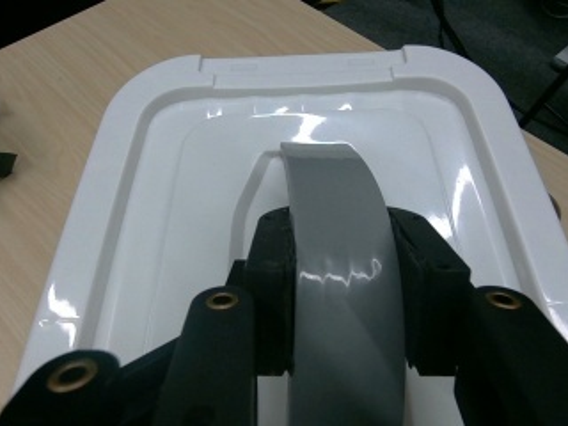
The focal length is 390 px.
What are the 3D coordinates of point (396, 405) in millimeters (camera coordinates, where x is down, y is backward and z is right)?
(41, -81, 24)

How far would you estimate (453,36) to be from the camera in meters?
1.44

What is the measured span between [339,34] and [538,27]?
1.51m

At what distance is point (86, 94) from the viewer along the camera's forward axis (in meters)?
0.42

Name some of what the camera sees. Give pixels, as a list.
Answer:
- white lid (149,205)

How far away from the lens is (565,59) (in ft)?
4.37

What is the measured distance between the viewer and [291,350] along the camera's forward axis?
0.09 m

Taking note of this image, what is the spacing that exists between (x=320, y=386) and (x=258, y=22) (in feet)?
1.61

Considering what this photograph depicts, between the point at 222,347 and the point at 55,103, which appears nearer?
the point at 222,347

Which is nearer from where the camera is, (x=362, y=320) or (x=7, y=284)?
(x=362, y=320)

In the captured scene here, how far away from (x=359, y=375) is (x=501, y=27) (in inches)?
72.51

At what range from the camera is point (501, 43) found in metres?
1.45

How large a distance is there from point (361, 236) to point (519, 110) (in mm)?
1460

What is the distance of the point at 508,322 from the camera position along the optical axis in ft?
0.21

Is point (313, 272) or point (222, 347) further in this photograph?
point (313, 272)

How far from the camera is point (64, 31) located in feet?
1.57

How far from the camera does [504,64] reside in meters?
1.39

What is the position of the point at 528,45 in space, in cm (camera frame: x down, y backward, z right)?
(-65.8, -145.0, 95.6)
